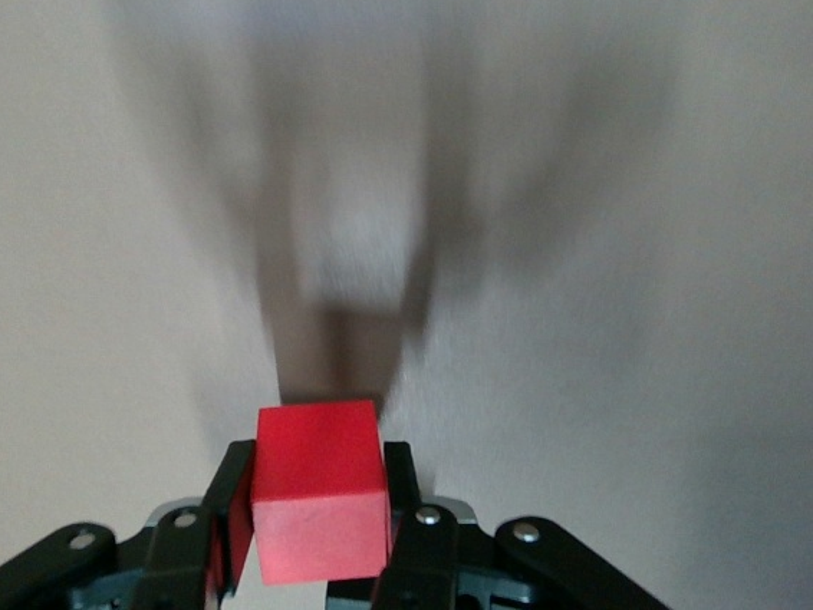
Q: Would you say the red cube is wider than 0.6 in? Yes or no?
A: yes
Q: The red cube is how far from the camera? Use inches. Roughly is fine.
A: 5 in
